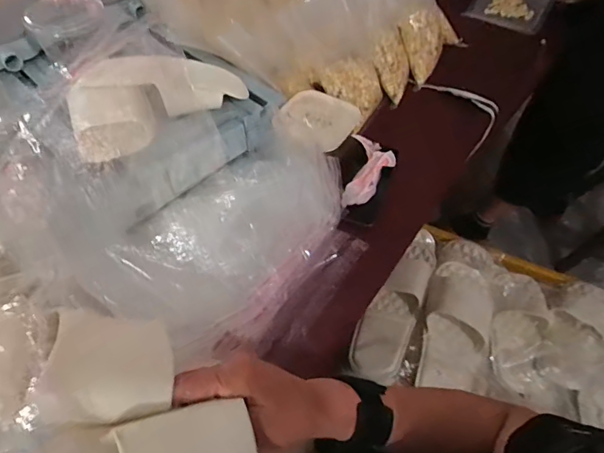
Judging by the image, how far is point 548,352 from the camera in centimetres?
76.0

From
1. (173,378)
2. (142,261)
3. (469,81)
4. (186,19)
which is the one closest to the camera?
(173,378)

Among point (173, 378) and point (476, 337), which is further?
point (476, 337)

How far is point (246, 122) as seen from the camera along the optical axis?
2.086 ft

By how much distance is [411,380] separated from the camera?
736 mm

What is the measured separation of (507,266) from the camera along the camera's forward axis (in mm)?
899

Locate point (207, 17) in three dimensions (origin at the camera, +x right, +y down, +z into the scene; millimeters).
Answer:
(-142, -312, 659)

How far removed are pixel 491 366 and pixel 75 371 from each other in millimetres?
672

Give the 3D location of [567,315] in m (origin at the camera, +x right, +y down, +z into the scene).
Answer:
(0.472, 0.159, 0.796)

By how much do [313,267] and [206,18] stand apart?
16.47 inches

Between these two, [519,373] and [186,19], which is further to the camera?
[519,373]

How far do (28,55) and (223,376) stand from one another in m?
0.650

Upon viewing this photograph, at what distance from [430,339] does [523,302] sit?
0.675 feet

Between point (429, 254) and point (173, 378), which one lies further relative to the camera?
point (429, 254)

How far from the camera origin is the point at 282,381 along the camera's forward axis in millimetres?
328

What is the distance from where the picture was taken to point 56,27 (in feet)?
2.154

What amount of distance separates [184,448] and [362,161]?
0.461m

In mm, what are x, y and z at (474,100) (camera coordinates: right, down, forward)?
(300, -220, 776)

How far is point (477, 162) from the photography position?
1270mm

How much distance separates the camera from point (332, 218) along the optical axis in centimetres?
54.2

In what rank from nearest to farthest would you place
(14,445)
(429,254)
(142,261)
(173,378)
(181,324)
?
1. (14,445)
2. (173,378)
3. (181,324)
4. (142,261)
5. (429,254)

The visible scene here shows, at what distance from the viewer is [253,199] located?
575mm

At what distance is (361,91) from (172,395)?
0.554m
